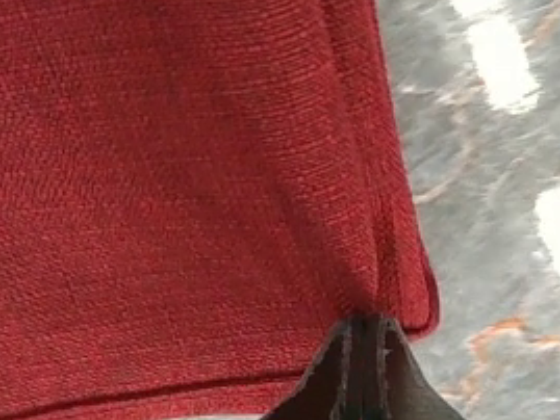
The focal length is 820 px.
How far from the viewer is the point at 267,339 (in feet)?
0.559

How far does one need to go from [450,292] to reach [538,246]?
0.022m

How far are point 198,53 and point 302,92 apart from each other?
0.060 feet

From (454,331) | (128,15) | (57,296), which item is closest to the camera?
(128,15)

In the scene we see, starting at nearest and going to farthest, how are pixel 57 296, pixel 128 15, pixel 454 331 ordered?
pixel 128 15 < pixel 57 296 < pixel 454 331

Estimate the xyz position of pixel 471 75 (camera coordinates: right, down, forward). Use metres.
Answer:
(0.036, -0.025, 0.151)

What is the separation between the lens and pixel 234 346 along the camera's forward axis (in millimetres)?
172

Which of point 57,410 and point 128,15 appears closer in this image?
point 128,15

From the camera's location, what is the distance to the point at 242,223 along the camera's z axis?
15.5 cm

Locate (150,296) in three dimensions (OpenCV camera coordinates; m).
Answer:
(-0.025, 0.017, 0.164)

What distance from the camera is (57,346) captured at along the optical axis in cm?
16.9

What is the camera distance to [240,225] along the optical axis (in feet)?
0.511

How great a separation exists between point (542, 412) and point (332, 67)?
0.374 feet

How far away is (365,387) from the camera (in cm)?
11.2

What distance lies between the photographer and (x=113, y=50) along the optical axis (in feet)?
0.454

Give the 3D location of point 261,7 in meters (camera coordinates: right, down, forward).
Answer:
(-0.003, -0.033, 0.133)

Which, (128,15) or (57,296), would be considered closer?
(128,15)

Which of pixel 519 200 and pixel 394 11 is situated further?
pixel 519 200

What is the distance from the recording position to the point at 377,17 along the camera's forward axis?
0.144m

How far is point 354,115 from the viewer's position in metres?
0.148

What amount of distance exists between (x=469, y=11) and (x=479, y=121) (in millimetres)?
23

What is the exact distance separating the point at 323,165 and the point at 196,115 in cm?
2.4

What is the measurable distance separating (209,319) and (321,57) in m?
0.060
